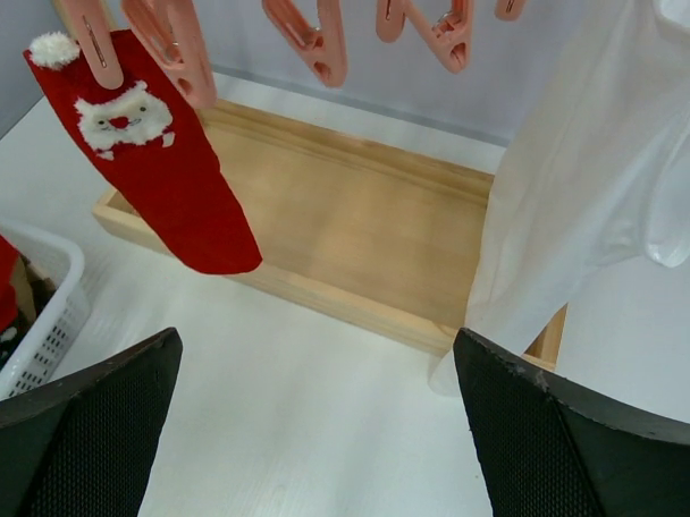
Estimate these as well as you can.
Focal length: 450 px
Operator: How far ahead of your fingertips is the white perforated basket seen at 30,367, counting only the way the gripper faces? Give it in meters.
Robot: 0.138 metres
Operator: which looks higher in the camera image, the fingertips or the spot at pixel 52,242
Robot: The spot at pixel 52,242
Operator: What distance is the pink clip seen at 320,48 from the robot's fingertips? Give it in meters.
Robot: 0.146 metres
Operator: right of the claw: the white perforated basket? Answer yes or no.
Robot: No
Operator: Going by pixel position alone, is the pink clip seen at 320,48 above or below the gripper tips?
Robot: Above
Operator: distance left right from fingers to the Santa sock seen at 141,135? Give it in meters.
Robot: Left: 0.108 metres
